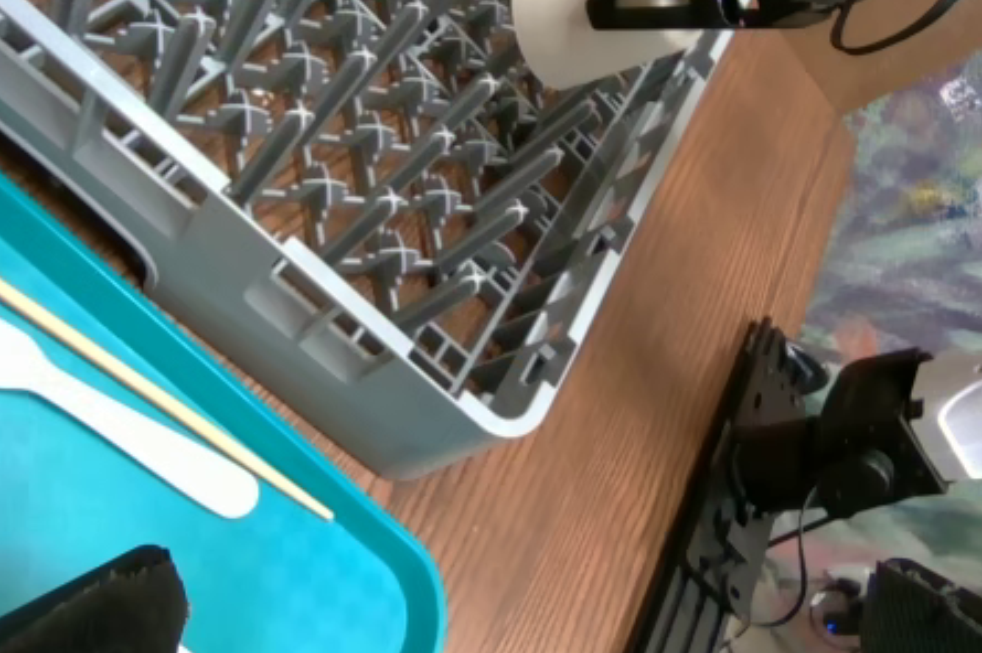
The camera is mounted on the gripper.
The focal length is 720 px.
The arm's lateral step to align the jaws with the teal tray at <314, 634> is 10 centimeters left.
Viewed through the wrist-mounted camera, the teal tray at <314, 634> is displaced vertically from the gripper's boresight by 20 centimeters down.
